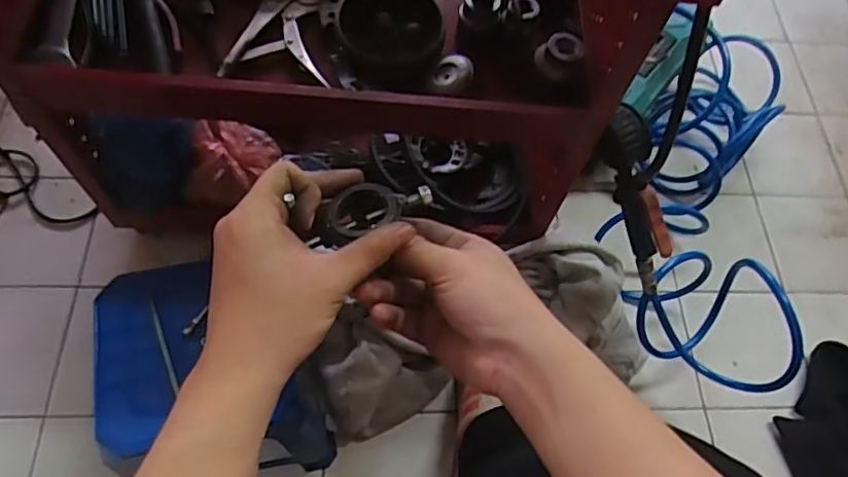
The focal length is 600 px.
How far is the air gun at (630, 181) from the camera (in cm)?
77.1
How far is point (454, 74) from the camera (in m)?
0.718
